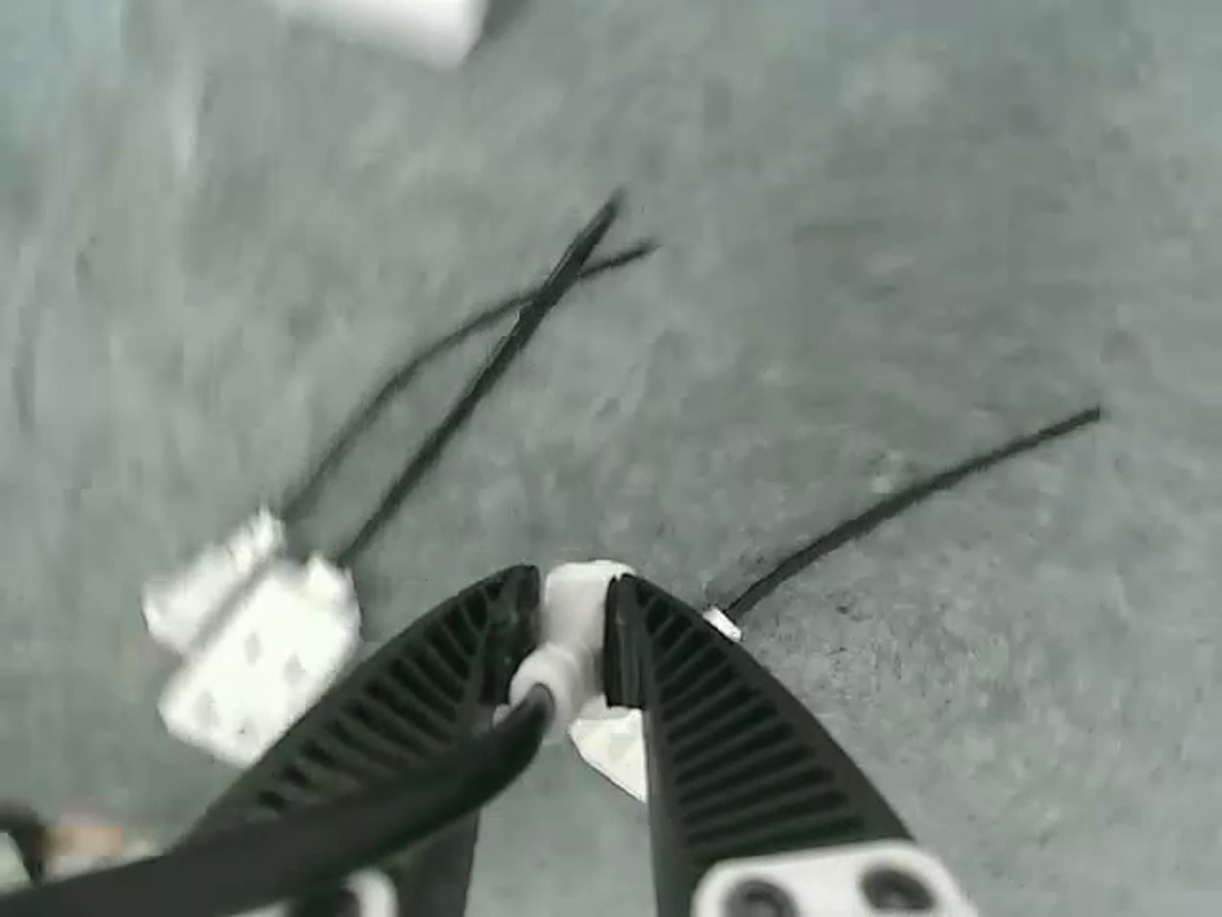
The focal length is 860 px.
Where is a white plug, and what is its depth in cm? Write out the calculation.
Pixel: (184, 600)
Edges: (151, 635), (267, 511)
Apparent size = sqrt((267 - 151)**2 + (635 - 511)**2) = 170 px
Actual size ~ 4.4 cm
Depth = focal length * actual size / apparent size = 860 * 4.4 / 170 = 22.3 cm
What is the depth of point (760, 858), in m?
0.077
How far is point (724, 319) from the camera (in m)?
0.246
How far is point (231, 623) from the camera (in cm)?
21.8
